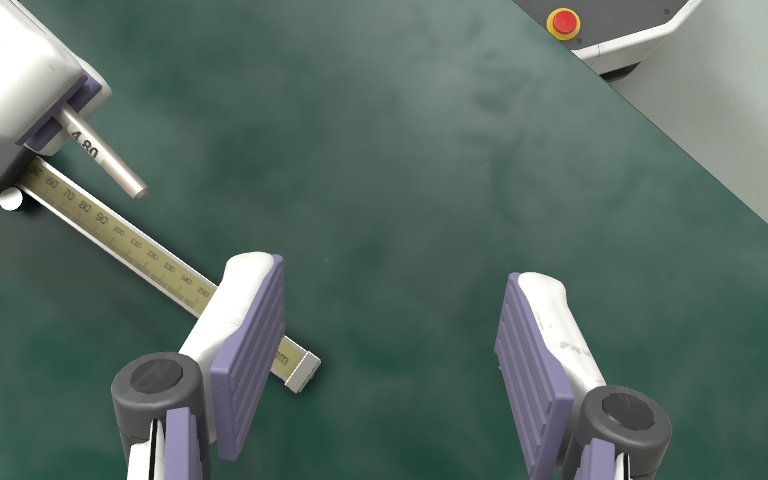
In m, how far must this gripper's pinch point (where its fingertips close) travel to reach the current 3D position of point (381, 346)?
0.13

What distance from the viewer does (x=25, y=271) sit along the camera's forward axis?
0.26 m

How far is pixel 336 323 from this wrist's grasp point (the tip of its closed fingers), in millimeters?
129

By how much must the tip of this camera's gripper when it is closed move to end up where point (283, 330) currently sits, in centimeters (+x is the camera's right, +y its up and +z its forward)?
(-2.8, -0.2, 1.2)

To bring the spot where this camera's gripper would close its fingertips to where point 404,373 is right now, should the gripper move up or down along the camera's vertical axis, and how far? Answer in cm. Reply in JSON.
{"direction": "down", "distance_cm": 4.0}

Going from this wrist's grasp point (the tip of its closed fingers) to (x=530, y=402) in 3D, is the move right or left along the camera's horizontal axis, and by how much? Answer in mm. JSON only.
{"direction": "right", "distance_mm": 28}

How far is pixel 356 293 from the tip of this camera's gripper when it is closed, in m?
0.13

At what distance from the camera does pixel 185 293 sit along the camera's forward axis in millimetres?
256

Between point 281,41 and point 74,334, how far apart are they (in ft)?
0.56

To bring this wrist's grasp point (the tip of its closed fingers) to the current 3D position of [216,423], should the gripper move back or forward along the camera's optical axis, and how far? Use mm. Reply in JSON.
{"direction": "back", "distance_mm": 27}

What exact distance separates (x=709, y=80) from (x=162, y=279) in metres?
1.11

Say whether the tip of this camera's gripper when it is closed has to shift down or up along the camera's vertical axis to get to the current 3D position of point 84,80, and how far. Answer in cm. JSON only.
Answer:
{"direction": "up", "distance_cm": 6.1}

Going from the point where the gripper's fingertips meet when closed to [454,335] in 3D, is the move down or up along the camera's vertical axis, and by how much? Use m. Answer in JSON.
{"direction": "down", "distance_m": 0.023}

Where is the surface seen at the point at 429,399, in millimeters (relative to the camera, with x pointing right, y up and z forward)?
(21, -73, 257)

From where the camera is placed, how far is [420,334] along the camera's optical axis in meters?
0.26

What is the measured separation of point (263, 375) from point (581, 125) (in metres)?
0.20

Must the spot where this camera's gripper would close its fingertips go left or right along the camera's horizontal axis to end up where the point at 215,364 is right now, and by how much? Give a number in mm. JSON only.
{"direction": "left", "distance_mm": 33}

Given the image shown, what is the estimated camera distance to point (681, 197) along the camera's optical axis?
0.26 meters

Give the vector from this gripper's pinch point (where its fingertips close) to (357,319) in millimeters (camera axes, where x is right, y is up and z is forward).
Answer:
(-14, -15, 126)

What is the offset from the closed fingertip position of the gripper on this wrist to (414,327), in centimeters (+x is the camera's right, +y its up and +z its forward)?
(1.2, -1.9, 12.5)
